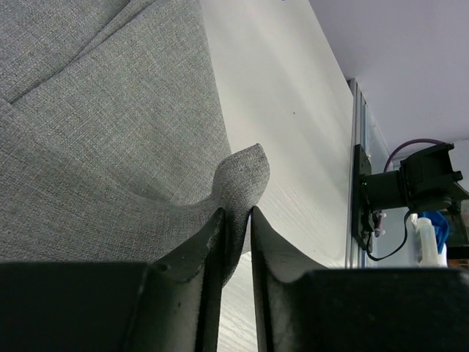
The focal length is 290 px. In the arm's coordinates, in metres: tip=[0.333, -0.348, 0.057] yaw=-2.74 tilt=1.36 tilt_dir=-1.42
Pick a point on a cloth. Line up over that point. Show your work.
Cloth: at (118, 163)
Spot straight below the gripper: (194, 222)
Gap right in the image ≈ -0.046 m
Gap up in the image ≈ 0.026 m
Image right, in the arm's axes = (cos(yaw), sin(yaw)) = (cos(-2.74), sin(-2.74)) = (-0.920, -0.391)
Image up, in the arm's axes = (-sin(yaw), cos(yaw)) = (0.391, -0.920)
Move = gap right * image right + gap up * image up = -0.046 * (-0.920, -0.391) + 0.026 * (0.391, -0.920) = (0.052, -0.006) m
Target = tip + move = (0.333, -0.348) + (0.052, -0.006) = (0.385, -0.354) m
Distance to move = sqrt(0.052^2 + (-0.006)^2) = 0.052 m
Lined up before moving (within 0.02 m)? 0.052 >= 0.02, so no
